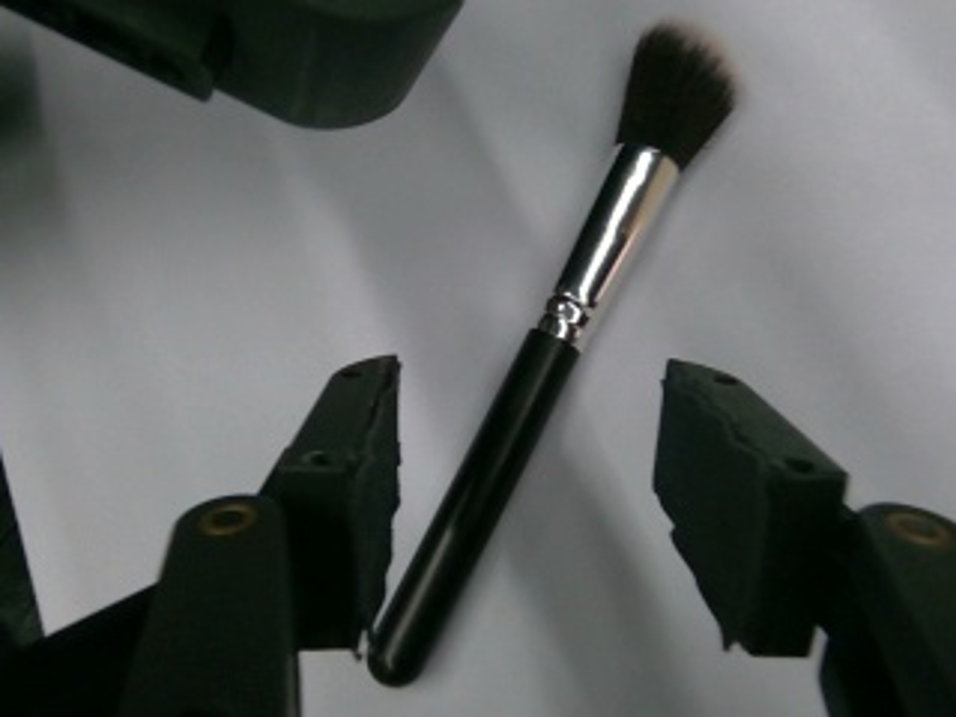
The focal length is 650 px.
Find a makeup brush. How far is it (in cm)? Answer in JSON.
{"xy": [679, 97], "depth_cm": 15.0}
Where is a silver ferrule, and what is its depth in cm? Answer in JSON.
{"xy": [640, 183], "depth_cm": 14.6}
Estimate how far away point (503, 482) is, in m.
0.134
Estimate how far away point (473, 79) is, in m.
0.165
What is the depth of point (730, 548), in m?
0.076
